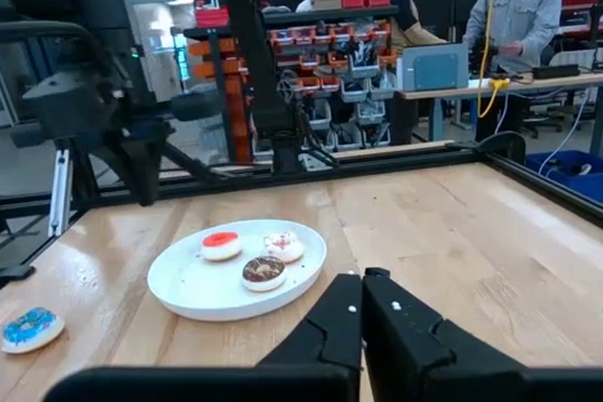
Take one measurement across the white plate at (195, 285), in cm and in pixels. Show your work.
Real size ≈ 18.7 cm
Opposite edges: (153, 292), (326, 248)
Size in pixels = √((326 − 153)² + (292 − 248)²) = 179 px
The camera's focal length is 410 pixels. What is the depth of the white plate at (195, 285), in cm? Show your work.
Distance = focal length × real size / size in pixels = 410 × 18.7 / 179 = 42.8 cm
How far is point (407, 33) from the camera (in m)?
2.292
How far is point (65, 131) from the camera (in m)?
0.296
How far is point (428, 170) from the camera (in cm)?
74.3
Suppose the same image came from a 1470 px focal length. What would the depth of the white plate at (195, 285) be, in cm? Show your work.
Distance = focal length × real size / size in pixels = 1470 × 18.7 / 179 = 153.6 cm
